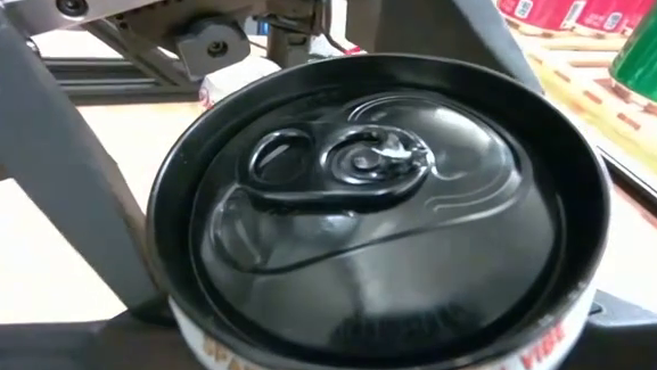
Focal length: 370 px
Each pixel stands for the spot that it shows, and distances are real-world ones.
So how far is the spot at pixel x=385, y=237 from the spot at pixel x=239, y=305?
2.9 cm.

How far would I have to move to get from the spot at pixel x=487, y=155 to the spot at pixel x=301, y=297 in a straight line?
4.8 cm.

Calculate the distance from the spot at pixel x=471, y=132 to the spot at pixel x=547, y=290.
3.5 cm.

